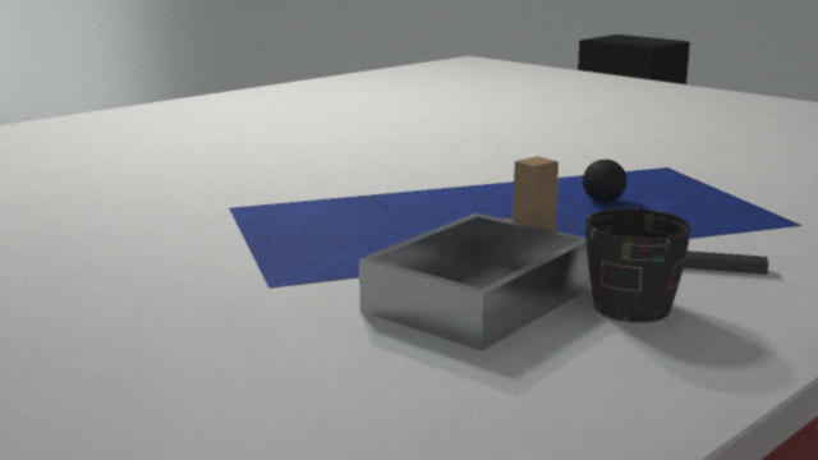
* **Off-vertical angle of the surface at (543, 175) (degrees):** 0
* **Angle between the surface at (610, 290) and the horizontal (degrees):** 80
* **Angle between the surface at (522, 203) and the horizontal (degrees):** 90
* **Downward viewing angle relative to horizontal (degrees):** 18
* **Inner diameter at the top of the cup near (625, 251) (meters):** 0.068
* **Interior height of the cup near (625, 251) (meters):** 0.061
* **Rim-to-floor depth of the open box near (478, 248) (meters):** 0.033
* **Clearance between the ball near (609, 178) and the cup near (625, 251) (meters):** 0.213
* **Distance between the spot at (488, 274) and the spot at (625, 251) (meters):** 0.127
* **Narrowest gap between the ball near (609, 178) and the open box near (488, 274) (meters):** 0.191
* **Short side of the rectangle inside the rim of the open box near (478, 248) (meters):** 0.093
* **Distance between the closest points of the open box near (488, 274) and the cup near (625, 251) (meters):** 0.007
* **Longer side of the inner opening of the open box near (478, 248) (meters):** 0.127
